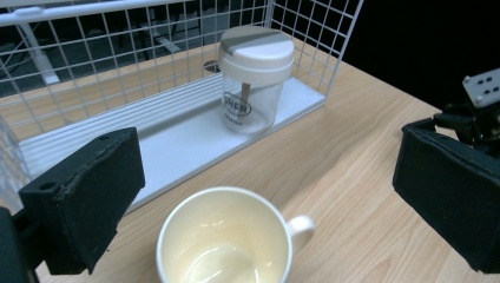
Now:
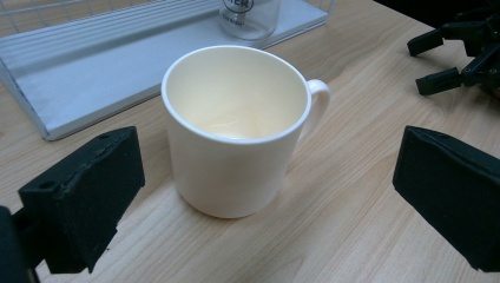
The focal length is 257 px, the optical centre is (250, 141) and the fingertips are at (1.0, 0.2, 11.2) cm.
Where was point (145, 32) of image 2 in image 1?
[154, 127]
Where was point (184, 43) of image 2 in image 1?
[188, 139]
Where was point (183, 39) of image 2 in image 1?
[187, 135]
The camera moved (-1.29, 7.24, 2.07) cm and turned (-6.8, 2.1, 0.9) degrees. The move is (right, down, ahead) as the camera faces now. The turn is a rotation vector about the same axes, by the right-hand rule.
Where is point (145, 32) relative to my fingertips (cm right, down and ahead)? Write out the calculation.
Match in image 1: (154, 127)
Lens distortion: small
With the camera's turn undone = (154, 127) rotated by (6.8, -2.1, -0.9) degrees = (141, 97)
Disparity in y = 97 - 32 = 65 px
Pixels from centre = 97 - 141 = -44 px
Depth = (focal length × move down - pixels from centre × move ahead) / disparity = (257 × 7.24 - (-44) × 2.07) / 65 = (1860.68 - (-91.08)) / 65 = 1951.76 / 65 = 30.0 cm
Right of the camera ≈ -12.3 cm
Down from the camera ≈ -12.9 cm
Offset = (right, down, depth) - fingertips = (-12.3, -12.9, 30.0) - (1.0, 0.2, 11.2) = (-13.3, -13.1, 18.8) cm
Between the fingers? no
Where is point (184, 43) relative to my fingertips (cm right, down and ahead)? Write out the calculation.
Match in image 1: (188, 139)
Lens distortion: small
With the camera's turn undone = (188, 139) rotated by (6.8, -2.1, -0.9) degrees = (177, 109)
Disparity in y = 109 - 43 = 66 px
Pixels from centre = 109 - 141 = -32 px
Depth = (focal length × move down - pixels from centre × move ahead) / disparity = (257 × 7.24 - (-32) × 2.07) / 66 = (1860.68 - (-66.24)) / 66 = 1926.92 / 66 = 29.2 cm
Right of the camera ≈ -7.5 cm
Down from the camera ≈ -11.3 cm
Offset = (right, down, depth) - fingertips = (-7.5, -11.3, 29.2) - (1.0, 0.2, 11.2) = (-8.5, -11.5, 18.0) cm
Between the fingers? no
